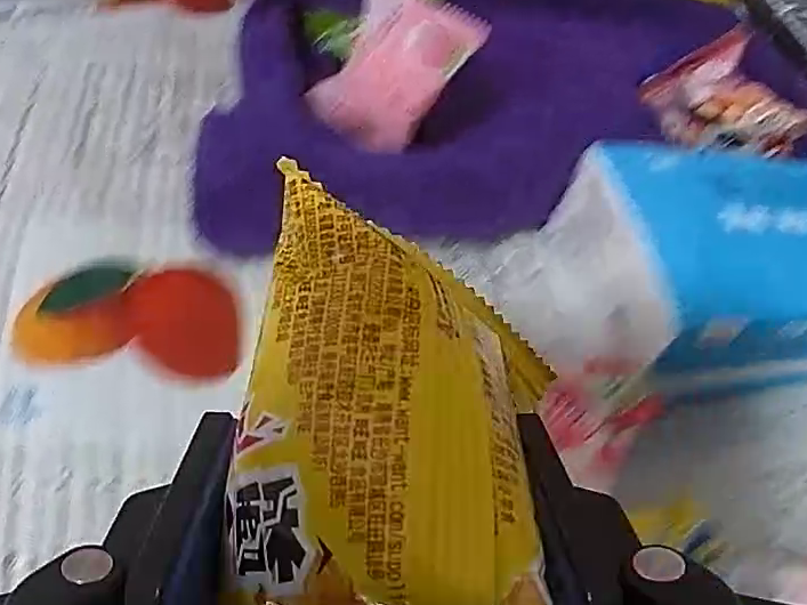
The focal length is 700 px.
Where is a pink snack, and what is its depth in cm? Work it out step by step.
Location: (395, 61)
Edges: (351, 38), (440, 94)
Span in the image = √((440 - 351)² + (94 - 38)²) = 105 px
True span ≈ 4.4 cm
Distance = focal length × true span / span in the image = 700 × 4.4 / 105 = 29.3 cm
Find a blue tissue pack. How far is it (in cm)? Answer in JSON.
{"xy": [749, 272], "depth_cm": 21.5}
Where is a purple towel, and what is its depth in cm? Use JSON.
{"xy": [498, 101], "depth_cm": 35.7}
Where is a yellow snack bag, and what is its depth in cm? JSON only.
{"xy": [395, 466], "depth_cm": 8.9}
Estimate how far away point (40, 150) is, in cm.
28.4
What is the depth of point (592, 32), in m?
0.426
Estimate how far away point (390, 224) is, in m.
0.269
